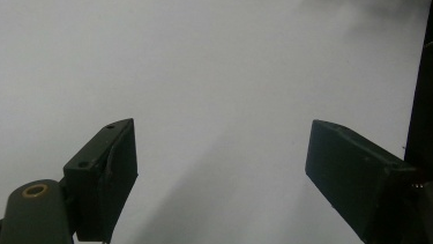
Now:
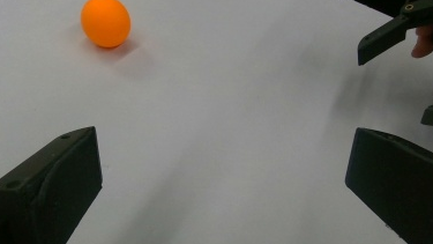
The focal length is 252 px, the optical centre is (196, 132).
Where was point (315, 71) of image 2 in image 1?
out of view
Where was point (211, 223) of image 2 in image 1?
[207, 42]
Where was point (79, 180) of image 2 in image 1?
on the gripper
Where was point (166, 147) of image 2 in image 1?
[176, 5]
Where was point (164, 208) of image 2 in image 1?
[174, 32]
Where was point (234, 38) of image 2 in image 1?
out of view
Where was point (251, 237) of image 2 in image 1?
[236, 50]
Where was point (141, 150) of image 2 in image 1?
[158, 6]
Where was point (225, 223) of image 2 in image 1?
[217, 42]
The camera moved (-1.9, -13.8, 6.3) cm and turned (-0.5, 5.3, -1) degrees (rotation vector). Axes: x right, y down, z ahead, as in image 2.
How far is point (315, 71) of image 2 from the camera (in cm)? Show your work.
In image 1: out of view, so can't triangulate
Depth by eye ≈ 26.0 cm
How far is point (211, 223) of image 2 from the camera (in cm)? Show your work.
In image 1: (207, 42)
Lens distortion: small
Corrected for the turn = (207, 42) rotated by (0.5, -5.3, 1) degrees = (185, 40)
Shift in y = 40 - 223 = -183 px
Pixels from centre = 40 - 132 = -92 px
Depth = (focal length · move down - pixels from centre · move ahead) / shift = (252 · (-13.8) - (-92) · 6.3) / (-183) = (-3477.6 - (-579.6)) / (-183) = -2898 / (-183) = 15.8 cm
